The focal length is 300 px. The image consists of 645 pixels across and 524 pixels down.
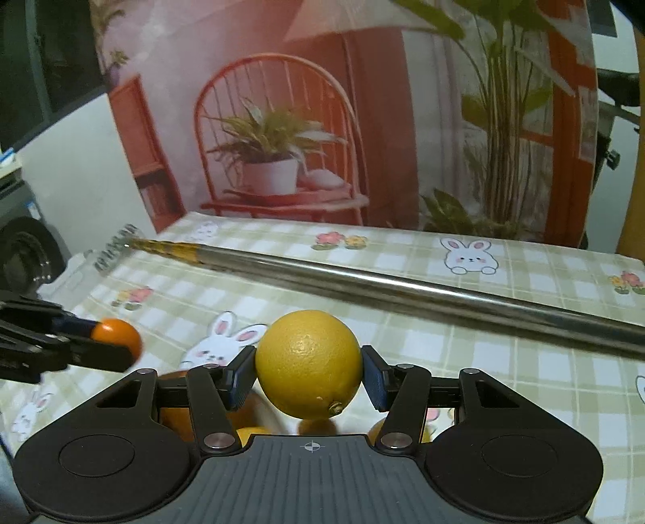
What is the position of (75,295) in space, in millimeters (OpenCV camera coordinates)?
(-988, 62, 982)

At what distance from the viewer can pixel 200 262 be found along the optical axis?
458 mm

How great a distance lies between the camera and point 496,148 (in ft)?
1.482

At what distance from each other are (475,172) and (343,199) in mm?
299

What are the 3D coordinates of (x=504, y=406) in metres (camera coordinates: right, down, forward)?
(0.054, 0.035, 0.066)

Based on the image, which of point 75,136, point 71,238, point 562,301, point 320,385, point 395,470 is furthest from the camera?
point 71,238

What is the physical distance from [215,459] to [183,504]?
0.014 metres

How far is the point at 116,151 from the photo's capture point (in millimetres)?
1077

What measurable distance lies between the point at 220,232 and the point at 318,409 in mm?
491

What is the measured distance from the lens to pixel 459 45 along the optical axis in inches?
14.20

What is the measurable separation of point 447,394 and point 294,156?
0.641m

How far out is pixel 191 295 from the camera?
400 millimetres

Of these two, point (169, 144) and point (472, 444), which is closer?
point (472, 444)

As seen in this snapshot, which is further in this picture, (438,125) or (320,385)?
(438,125)

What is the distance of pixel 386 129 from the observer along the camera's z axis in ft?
1.727

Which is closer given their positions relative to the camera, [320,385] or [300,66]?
[320,385]

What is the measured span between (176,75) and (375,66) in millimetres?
490

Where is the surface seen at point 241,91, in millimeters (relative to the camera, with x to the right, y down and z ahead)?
(-153, -423, 564)

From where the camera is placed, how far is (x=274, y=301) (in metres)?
0.355

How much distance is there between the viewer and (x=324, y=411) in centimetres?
11.0

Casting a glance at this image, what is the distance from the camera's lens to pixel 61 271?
3.780 ft

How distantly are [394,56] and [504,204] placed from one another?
0.362 metres

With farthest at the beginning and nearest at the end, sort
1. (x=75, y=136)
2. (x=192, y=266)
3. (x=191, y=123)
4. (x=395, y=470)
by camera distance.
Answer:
(x=75, y=136), (x=191, y=123), (x=192, y=266), (x=395, y=470)
